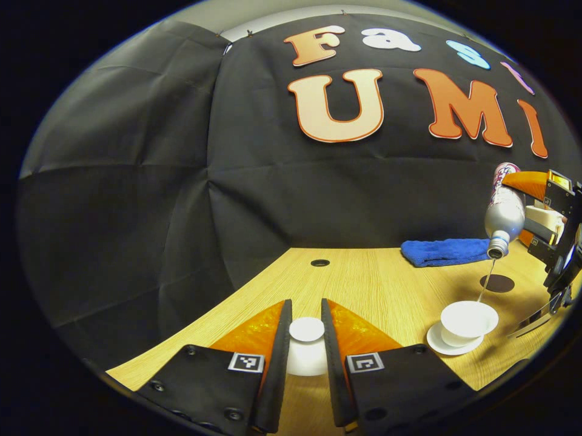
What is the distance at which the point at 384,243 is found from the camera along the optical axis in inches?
23.20

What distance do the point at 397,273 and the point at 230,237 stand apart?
1.830 ft

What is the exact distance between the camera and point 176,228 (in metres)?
0.479

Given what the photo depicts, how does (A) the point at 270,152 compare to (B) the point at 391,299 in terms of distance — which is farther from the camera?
(A) the point at 270,152

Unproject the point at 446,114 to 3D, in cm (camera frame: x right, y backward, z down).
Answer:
(45.8, -35.6, -36.5)

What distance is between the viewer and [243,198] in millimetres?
646

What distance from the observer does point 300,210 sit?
633 mm

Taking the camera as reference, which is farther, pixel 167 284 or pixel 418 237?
pixel 418 237

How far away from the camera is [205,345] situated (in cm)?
18.9

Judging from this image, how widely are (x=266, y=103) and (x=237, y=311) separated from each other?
683 mm

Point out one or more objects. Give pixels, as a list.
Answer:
- white teacup (467,321)

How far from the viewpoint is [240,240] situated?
2.237ft

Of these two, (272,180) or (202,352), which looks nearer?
(202,352)

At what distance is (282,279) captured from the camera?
1.461 feet

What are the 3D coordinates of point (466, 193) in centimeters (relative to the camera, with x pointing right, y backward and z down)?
(54.6, -41.7, -9.4)

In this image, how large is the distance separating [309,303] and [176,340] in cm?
24.5

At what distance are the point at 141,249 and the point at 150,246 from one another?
28 mm

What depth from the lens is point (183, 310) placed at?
0.450 m
